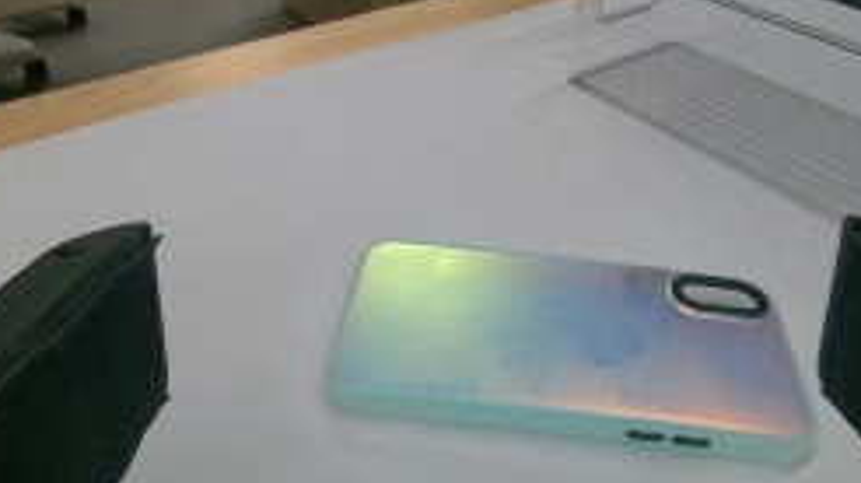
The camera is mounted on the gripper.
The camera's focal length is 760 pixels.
Sanity check: how long is the phone case at <572, 355> really, in mm?
Answer:
147 mm.
